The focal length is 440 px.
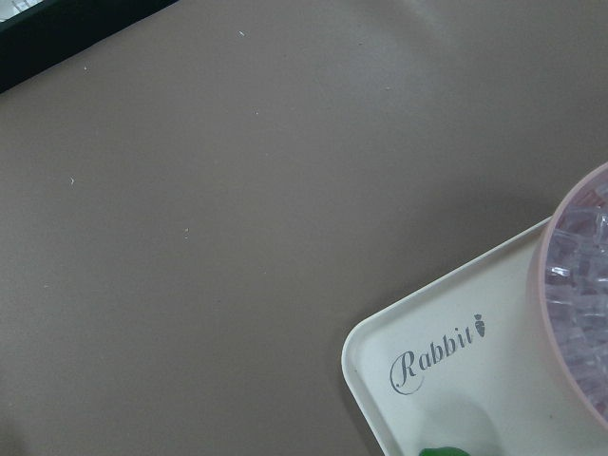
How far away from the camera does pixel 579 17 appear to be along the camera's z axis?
0.42 m

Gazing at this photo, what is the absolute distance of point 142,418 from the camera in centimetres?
33.5

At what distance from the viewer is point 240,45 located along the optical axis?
1.428 feet

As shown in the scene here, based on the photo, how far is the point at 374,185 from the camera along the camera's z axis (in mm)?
382

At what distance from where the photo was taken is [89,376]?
0.35 m

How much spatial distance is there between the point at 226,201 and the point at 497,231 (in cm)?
22.9

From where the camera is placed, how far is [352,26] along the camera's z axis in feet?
1.42

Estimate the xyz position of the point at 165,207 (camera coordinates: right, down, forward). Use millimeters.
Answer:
(-121, -20, 387)

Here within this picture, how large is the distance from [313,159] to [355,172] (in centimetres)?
4.0

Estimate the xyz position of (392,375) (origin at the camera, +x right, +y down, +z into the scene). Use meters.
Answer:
(0.066, 0.109, 0.331)

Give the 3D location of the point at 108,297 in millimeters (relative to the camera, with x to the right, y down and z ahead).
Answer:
(-162, 56, 365)

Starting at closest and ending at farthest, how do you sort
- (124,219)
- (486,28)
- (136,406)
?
1. (136,406)
2. (124,219)
3. (486,28)

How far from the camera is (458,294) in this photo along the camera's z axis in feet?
1.14

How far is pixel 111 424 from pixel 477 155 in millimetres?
368

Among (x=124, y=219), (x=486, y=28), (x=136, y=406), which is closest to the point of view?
(x=136, y=406)

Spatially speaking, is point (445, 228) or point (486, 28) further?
point (486, 28)

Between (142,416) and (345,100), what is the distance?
316mm

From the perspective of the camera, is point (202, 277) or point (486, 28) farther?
point (486, 28)

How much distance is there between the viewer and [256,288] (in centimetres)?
36.0

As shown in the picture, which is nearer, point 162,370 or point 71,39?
point 162,370

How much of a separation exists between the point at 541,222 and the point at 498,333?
0.10 meters

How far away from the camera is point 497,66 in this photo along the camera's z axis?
410 millimetres

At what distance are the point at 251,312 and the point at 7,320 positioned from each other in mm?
204
